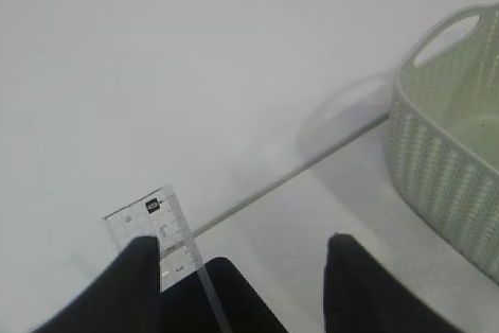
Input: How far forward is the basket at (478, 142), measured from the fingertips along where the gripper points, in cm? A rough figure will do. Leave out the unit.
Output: 26
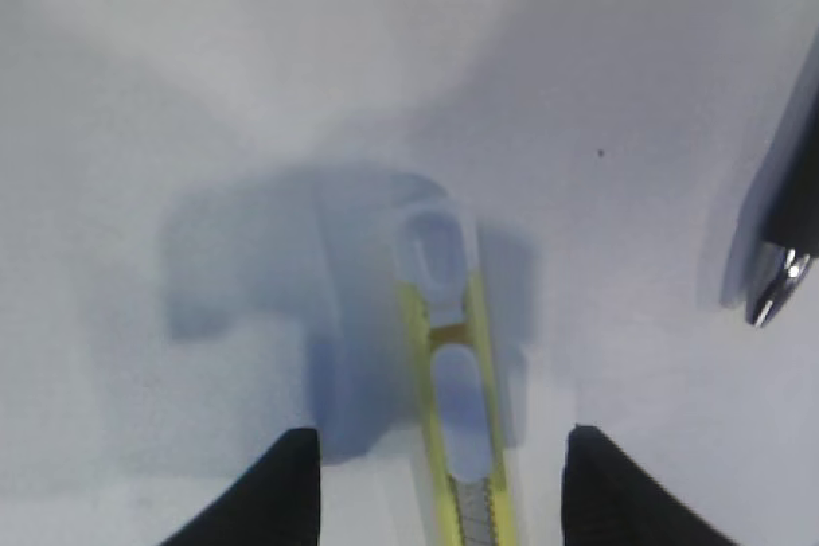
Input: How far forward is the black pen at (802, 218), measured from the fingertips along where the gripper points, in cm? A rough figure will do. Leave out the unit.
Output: 2
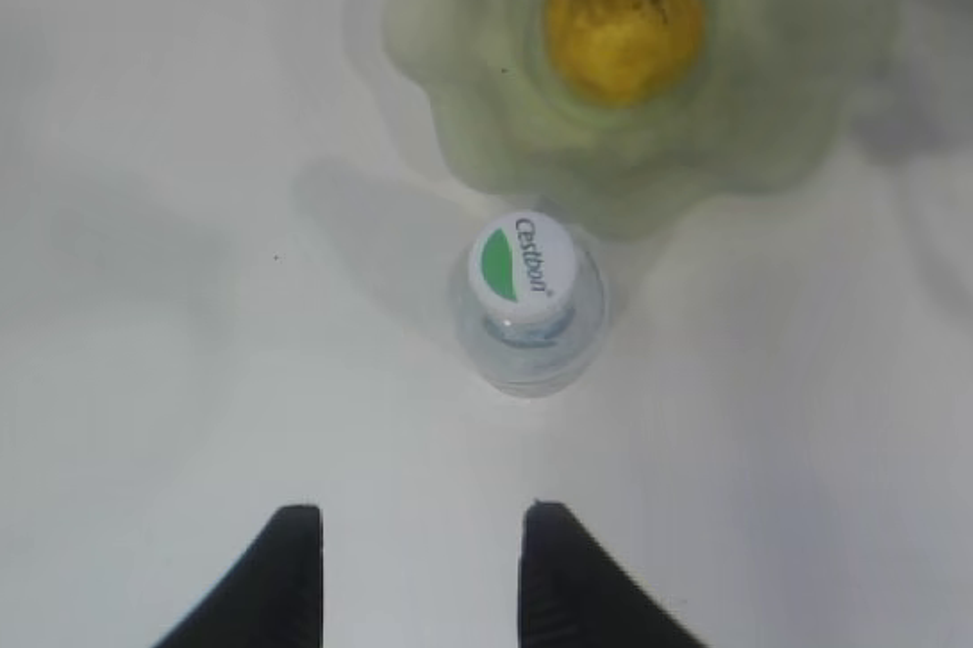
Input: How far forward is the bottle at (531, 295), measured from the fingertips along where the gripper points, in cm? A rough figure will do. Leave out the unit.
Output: 14
